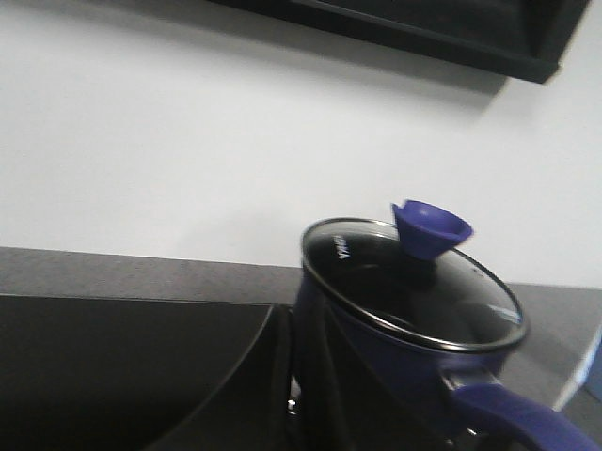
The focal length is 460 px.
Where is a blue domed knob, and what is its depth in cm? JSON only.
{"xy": [429, 230], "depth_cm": 30.2}
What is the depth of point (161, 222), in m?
0.555
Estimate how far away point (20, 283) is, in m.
0.469
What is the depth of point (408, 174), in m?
0.608
